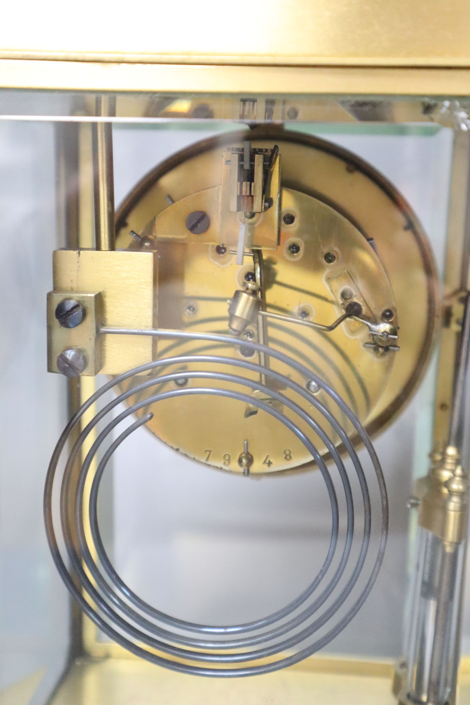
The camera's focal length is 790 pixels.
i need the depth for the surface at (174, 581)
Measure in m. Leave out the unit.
0.239
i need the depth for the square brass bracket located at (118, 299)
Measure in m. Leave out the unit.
0.196
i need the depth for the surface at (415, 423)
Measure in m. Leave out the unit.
0.227
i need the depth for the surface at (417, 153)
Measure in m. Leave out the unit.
0.212
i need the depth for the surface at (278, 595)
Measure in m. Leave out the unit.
0.236
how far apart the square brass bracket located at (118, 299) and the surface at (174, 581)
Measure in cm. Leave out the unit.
9.4
